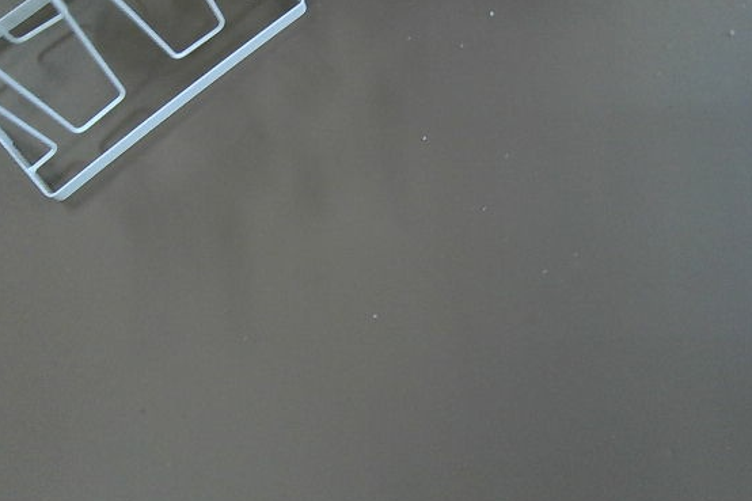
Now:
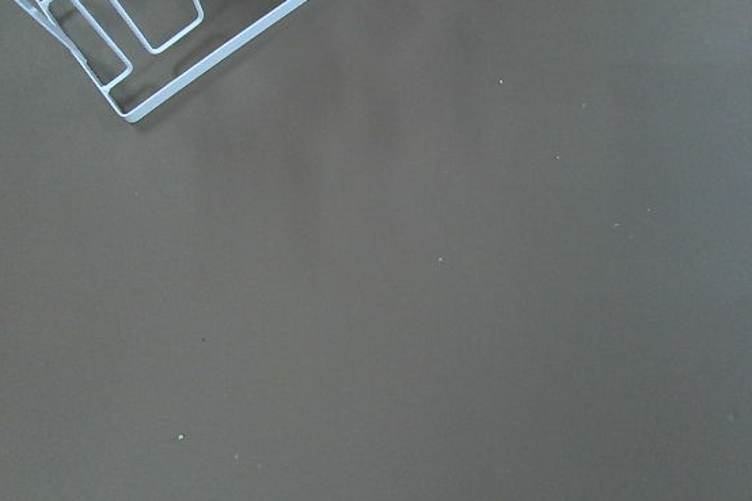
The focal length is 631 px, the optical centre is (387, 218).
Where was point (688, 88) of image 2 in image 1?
[606, 133]
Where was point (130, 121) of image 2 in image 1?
[59, 199]
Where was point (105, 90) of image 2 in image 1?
[31, 171]
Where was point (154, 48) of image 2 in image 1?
[77, 127]
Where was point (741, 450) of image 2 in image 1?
[679, 487]
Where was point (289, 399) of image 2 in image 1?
[229, 470]
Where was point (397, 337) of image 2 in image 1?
[333, 399]
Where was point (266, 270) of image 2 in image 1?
[200, 341]
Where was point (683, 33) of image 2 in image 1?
[598, 79]
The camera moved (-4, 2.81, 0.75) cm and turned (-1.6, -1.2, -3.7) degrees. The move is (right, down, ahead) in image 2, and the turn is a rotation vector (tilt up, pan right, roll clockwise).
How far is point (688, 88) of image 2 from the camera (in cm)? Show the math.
Same point in image 1: (606, 133)
Lens distortion: small
Corrected for the turn = (606, 133) rotated by (1.6, 1.2, 3.7) degrees = (627, 129)
Disparity in x = 627 - 688 = -61 px
Pixels from centre = 627 - 387 = 240 px
Depth = (focal length · move right - pixels from centre · move ahead) / disparity = (631 · (-4) - 240 · 0.75) / (-61) = (-2524 - 180) / (-61) = -2704 / (-61) = 44.3 cm
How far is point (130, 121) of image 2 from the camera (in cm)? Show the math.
Same point in image 1: (59, 199)
Lens distortion: small
Corrected for the turn = (59, 199) rotated by (1.6, 1.2, 3.7) degrees = (78, 161)
Disparity in x = 78 - 130 = -52 px
Pixels from centre = 78 - 387 = -309 px
Depth = (focal length · move right - pixels from centre · move ahead) / disparity = (631 · (-4) - (-309) · 0.75) / (-52) = (-2524 - (-231.75)) / (-52) = -2292.25 / (-52) = 44.1 cm
